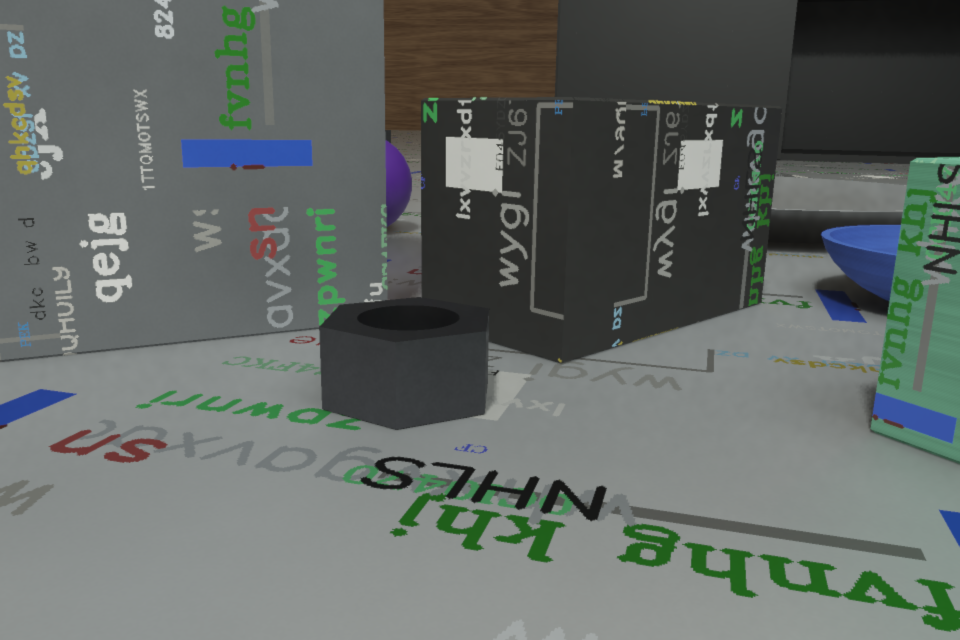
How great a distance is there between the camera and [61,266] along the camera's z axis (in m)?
0.219

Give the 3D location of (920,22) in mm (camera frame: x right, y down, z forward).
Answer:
(854, -577, 1534)

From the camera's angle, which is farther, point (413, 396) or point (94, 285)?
point (94, 285)

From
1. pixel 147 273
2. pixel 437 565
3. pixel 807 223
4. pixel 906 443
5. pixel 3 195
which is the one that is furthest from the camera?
pixel 807 223

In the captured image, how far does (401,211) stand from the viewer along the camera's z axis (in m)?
0.459

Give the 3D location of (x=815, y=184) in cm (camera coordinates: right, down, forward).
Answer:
(26.2, -10.6, 61.9)

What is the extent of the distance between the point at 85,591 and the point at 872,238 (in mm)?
330

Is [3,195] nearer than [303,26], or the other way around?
[3,195]

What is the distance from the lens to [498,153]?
229mm

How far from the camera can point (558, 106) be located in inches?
8.27

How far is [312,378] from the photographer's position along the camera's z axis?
0.209 meters

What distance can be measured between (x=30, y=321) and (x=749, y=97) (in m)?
1.386

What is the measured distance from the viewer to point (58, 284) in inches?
8.65

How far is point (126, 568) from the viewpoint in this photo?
12.1 cm

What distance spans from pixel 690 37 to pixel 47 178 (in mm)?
1372

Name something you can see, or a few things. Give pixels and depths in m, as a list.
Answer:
- box (594, 215): 0.222 m

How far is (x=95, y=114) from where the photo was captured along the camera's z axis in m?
0.214

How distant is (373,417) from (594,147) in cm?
9.6
